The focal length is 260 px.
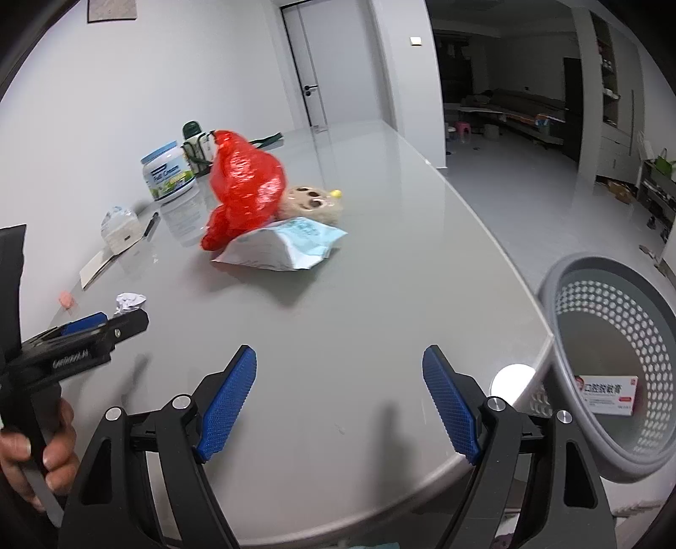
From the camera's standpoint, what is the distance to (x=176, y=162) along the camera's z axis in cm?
55.2

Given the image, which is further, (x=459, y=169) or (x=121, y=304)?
(x=459, y=169)

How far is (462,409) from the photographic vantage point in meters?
0.071

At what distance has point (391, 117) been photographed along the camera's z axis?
2001mm

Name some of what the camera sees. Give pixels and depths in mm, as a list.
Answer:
- white pouch [271,249]: 216 mm
- crumpled paper ball [129,302]: 232 mm
- red plastic bag [245,186]: 206 mm
- bottle [194,144]: 658 mm
- grey table [380,296]: 196 mm
- tub [167,171]: 541 mm

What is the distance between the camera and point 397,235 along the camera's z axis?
0.250 metres

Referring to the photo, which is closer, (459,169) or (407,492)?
(407,492)

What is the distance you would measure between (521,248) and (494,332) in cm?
150.4

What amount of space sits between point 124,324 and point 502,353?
26.2 centimetres

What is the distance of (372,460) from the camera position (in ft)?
0.370

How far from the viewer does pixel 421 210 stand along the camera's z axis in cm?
27.9

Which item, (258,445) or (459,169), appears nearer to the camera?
(258,445)

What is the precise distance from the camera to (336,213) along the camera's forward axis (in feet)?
0.836

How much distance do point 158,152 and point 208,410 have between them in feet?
2.476

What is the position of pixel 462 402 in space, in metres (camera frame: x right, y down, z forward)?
(0.041, 0.038, 0.073)

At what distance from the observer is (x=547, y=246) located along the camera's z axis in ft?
4.024

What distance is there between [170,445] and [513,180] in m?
2.768

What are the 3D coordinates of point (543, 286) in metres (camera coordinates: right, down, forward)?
(0.195, -0.002, 0.192)
